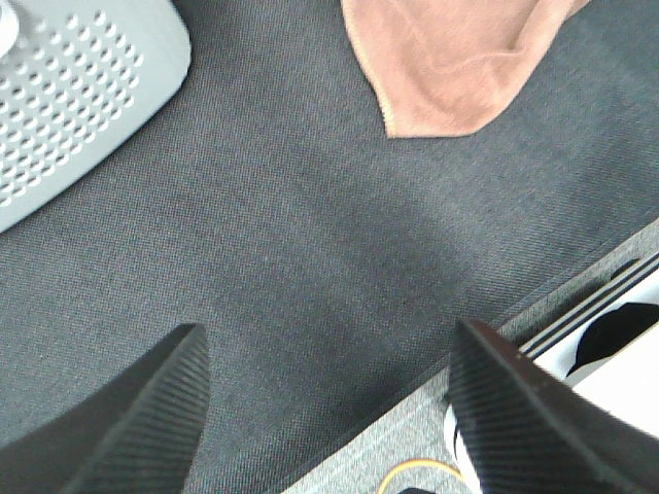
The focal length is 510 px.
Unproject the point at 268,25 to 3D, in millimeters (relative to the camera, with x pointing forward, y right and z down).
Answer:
(339, -39, -132)

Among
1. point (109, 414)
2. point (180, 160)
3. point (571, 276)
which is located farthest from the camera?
point (180, 160)

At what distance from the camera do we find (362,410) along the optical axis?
0.290 m

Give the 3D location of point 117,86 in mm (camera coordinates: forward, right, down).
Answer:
(285, -117, -76)

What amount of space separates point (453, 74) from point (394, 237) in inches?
4.16

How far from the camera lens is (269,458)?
0.290 m

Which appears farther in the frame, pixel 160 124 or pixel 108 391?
pixel 160 124

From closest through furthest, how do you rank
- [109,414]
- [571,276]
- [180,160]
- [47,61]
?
[109,414], [47,61], [571,276], [180,160]

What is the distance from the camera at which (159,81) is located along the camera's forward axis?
0.309 metres

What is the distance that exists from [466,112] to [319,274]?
0.133m

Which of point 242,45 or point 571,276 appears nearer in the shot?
point 571,276

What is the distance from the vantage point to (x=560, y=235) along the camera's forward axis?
29.9 cm

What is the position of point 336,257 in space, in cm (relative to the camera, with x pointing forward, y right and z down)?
(30.8, 0.5, 2.1)

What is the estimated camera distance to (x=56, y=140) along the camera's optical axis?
0.928 ft

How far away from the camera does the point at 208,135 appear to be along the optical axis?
330mm

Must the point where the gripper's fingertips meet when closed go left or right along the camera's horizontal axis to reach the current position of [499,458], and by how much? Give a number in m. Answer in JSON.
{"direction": "right", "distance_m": 0.031}

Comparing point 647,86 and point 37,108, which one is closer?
point 37,108

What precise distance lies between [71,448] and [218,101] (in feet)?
0.948

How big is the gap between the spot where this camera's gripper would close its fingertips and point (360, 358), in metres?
0.182

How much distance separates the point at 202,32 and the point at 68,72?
11.3cm

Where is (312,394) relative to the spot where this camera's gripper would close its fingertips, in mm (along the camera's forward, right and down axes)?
(173, -9, 67)

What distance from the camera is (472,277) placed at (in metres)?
0.299

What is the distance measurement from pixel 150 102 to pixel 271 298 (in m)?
0.143

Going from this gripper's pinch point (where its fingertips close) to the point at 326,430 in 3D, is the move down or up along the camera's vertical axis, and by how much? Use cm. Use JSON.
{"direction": "down", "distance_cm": 8.6}

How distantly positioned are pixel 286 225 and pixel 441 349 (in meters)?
0.117

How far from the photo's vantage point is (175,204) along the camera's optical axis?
0.323 m

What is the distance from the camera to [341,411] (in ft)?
0.956
